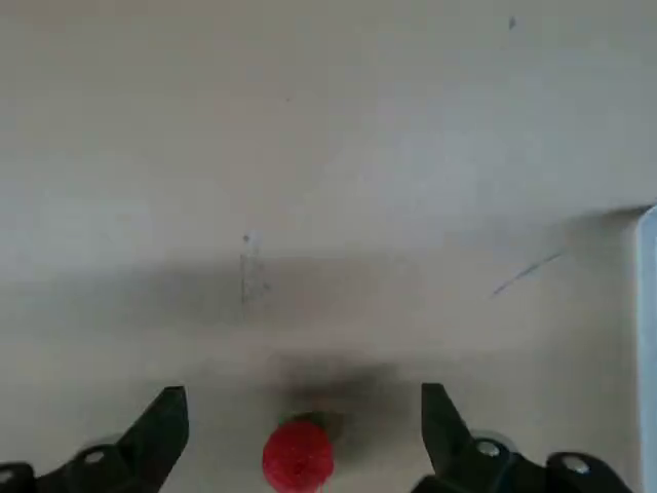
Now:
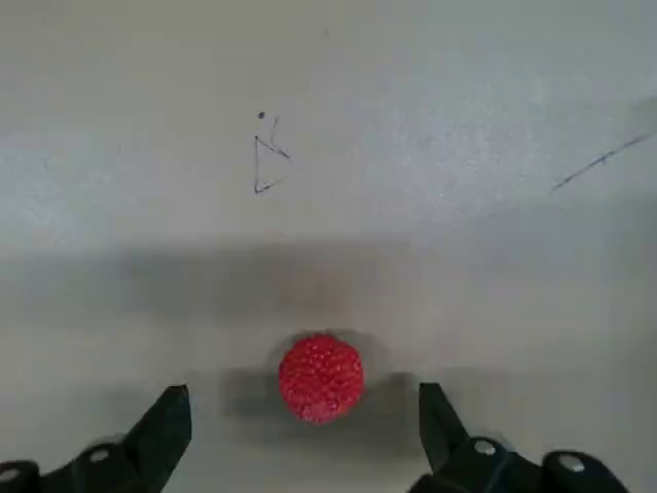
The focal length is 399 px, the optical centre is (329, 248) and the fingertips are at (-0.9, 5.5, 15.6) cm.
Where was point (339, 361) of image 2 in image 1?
[311, 451]
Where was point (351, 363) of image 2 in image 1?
[322, 452]
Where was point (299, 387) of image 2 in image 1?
[278, 475]
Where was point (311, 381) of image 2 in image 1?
[288, 469]
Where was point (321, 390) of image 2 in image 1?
[297, 477]
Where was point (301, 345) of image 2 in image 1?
[280, 436]
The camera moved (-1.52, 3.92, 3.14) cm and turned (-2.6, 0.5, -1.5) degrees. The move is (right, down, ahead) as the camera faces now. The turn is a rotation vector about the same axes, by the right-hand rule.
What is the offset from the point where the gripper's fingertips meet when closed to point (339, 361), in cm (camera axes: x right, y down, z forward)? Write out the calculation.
In image 1: (311, 451)
Lens distortion: small
Without the rotation = (311, 451) rotated by (2.6, -0.5, 1.5) degrees = (303, 428)
Shift in y = 428 - 361 = 67 px
Pixels from centre = 428 - 248 = 180 px
Depth = (focal length × move down - pixels from centre × move ahead) / shift = (399 × 3.92 - 180 × 3.14) / 67 = (1564.08 - 565.2) / 67 = 998.88 / 67 = 14.9 cm
Right of the camera = (x - centre x) × depth / focal length = (339 - 329) × 14.9 / 399 = 0.4 cm
Down from the camera = (y - centre y) × depth / focal length = (361 - 248) × 14.9 / 399 = 4.2 cm
From the fingertips = (right, down, depth) - fingertips = (0.4, 4.2, 14.9) - (-0.9, 5.5, 15.6) = (1.3, -1.3, -0.7) cm
Between the fingers? maybe
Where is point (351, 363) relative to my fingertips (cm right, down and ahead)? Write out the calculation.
In image 1: (322, 452)
Lens distortion: small
Without the rotation = (322, 452) rotated by (2.6, -0.5, 1.5) degrees = (314, 429)
Shift in y = 429 - 363 = 66 px
Pixels from centre = 429 - 248 = 181 px
Depth = (focal length × move down - pixels from centre × move ahead) / shift = (399 × 3.92 - 181 × 3.14) / 66 = (1564.08 - 568.34) / 66 = 995.74 / 66 = 15.1 cm
Right of the camera = (x - centre x) × depth / focal length = (351 - 329) × 15.1 / 399 = 0.8 cm
Down from the camera = (y - centre y) × depth / focal length = (363 - 248) × 15.1 / 399 = 4.4 cm
From the fingertips = (right, down, depth) - fingertips = (0.8, 4.4, 15.1) - (-0.9, 5.5, 15.6) = (1.7, -1.1, -0.5) cm
Between the fingers? maybe
